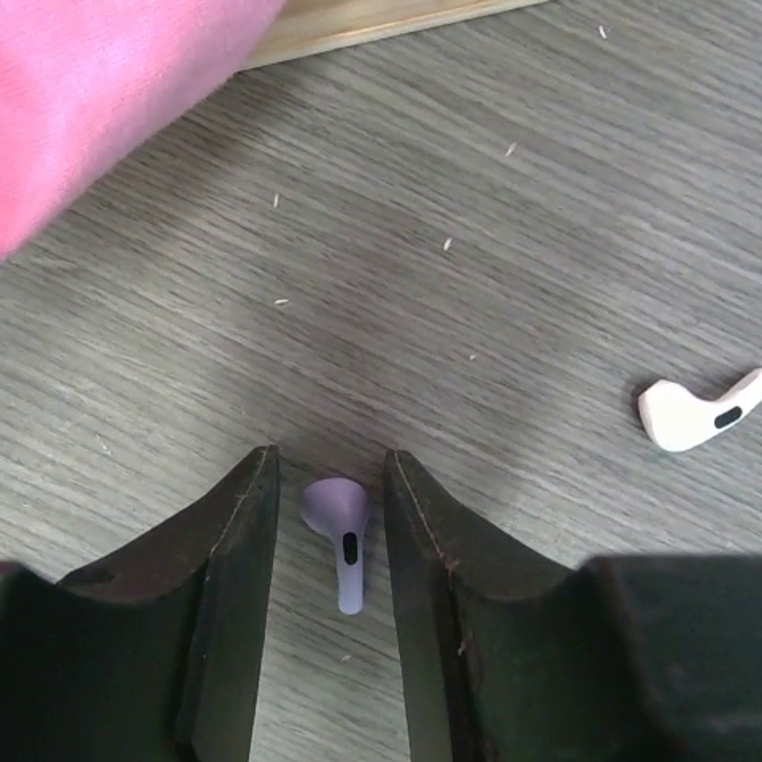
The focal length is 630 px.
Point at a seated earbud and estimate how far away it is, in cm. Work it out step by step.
Pixel: (681, 421)
Edges: (642, 420), (756, 405)
Size in the image = √((756 - 642)² + (420 - 405)²) = 115 px
Real size ≈ 2.5 cm
Depth = focal length · real size / size in the image = 630 · 2.5 / 115 = 13.7 cm
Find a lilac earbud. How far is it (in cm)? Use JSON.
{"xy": [335, 504], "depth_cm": 14.8}
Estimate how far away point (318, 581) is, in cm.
15.2
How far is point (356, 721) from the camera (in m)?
0.153
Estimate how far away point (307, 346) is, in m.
0.152
